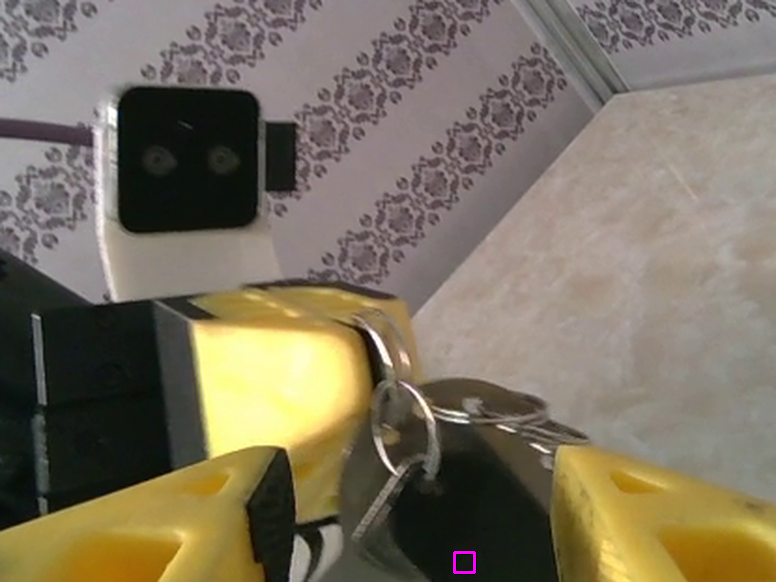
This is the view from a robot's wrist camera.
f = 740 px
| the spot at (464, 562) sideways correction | 0.007 meters to the right |
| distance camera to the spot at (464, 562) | 0.118 meters |
